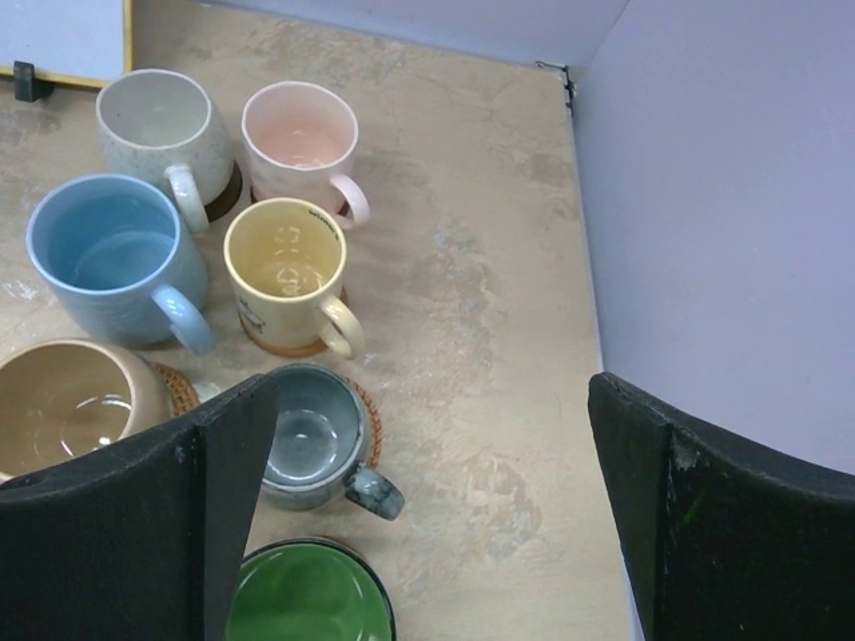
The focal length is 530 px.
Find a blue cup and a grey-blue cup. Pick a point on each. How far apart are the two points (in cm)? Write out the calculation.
Blue cup: pixel (114, 253), depth ≈ 41.2 cm
Grey-blue cup: pixel (315, 461), depth ≈ 39.3 cm
Gap across the image ≈ 23.0 cm
Depth gap = 41.2 − 39.3 = 1.9 cm
Distance = √(gap across the image² + depth gap²) = √(23.0² + 1.9²) = 23.1 cm
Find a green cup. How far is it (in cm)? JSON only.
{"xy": [303, 588], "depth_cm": 27.9}
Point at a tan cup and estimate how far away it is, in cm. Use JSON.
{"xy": [286, 247], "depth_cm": 41.8}
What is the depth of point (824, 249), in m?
0.324
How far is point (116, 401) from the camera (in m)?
0.375
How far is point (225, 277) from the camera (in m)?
0.444
